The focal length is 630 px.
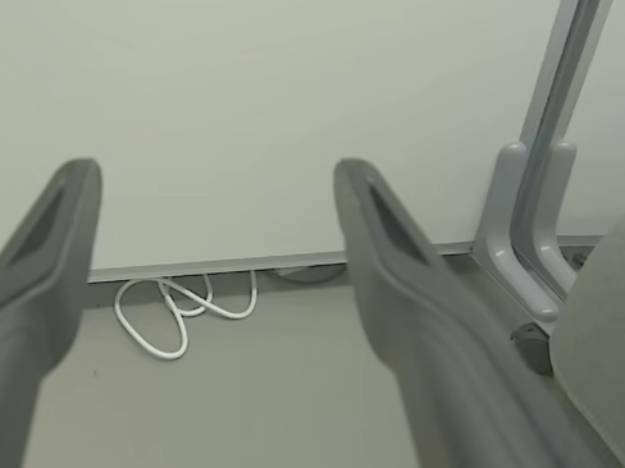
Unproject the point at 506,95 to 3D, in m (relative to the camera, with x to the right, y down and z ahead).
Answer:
(0.256, -0.185, 0.842)

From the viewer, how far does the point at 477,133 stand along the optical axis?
34.00 inches

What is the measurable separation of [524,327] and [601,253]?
0.258 meters

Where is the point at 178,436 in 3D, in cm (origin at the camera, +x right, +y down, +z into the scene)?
(-14.9, 22.3, 72.1)

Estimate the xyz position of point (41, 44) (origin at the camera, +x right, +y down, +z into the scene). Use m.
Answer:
(-0.288, -0.201, 0.621)

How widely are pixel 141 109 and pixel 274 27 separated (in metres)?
0.181

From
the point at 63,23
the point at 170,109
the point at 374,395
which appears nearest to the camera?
the point at 63,23

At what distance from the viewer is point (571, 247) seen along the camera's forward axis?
3.456 feet

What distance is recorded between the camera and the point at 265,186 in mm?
812

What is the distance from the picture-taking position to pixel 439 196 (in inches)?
35.78

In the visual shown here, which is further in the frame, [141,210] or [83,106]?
[141,210]

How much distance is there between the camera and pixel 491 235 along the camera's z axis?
967mm

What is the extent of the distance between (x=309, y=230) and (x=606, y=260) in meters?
0.366

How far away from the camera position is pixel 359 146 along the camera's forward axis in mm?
818

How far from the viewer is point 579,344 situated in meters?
0.679

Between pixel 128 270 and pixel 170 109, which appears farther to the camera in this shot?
pixel 128 270

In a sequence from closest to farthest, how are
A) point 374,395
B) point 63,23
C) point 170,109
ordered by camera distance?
point 63,23 < point 170,109 < point 374,395

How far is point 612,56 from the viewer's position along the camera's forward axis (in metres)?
0.859

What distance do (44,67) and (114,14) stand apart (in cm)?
9.7

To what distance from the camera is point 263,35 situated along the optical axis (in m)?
0.691

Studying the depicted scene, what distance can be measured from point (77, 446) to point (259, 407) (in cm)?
20.9

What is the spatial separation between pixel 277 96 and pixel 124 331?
0.372 meters
